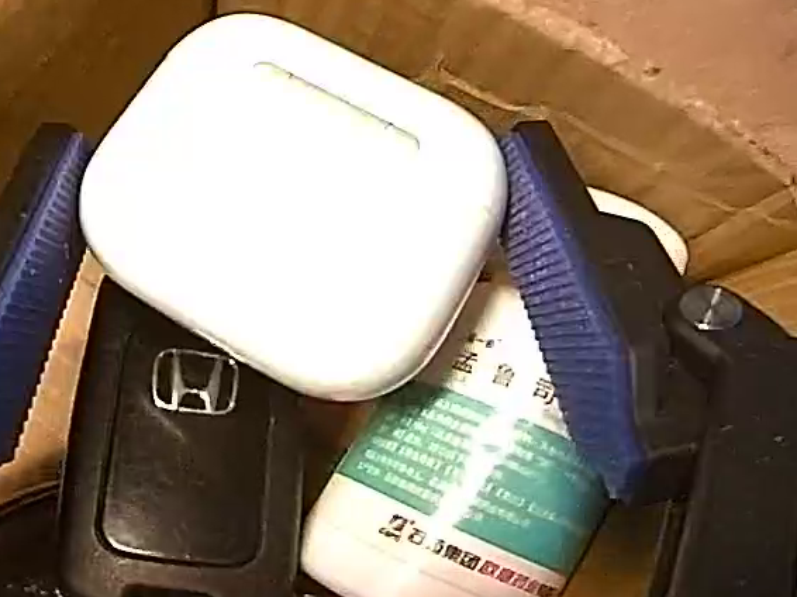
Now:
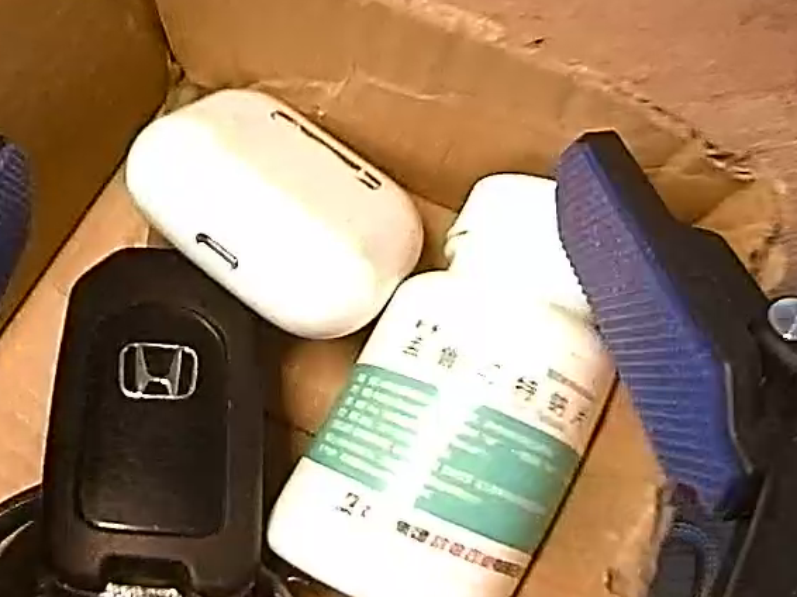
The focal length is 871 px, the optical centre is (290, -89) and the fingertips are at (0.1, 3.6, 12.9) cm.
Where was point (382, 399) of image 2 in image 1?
[433, 417]
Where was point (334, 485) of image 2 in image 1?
[377, 506]
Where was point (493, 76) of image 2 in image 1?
[596, 97]
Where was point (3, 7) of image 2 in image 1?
out of view
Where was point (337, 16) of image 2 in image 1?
[439, 12]
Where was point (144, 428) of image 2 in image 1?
[176, 445]
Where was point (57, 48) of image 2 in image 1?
[112, 10]
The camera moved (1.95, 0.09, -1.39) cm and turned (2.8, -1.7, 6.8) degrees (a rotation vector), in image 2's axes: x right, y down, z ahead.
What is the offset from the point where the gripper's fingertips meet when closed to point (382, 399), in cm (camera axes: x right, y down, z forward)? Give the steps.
Same point in image 1: (433, 417)
Lens distortion: too large to triangulate
Depth by eye ≈ 11.9 cm
Right of the camera ≈ 1.4 cm
Down from the camera ≈ 7.6 cm
Offset = (right, down, depth) - fingertips = (1.4, 7.6, 11.9) - (0.1, 3.6, 12.9) = (1.3, 4.0, -1.0) cm
If I closed now, would that point be between the fingertips? no
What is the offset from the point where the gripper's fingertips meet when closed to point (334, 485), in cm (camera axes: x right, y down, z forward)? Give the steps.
Same point in image 1: (377, 506)
Lens distortion: too large to triangulate
Depth by eye ≈ 11.0 cm
Right of the camera ≈ 0.7 cm
Down from the camera ≈ 8.6 cm
Offset = (right, down, depth) - fingertips = (0.7, 8.6, 11.0) - (0.1, 3.6, 12.9) = (0.6, 5.0, -1.9) cm
If I closed now, would that point be between the fingertips? no
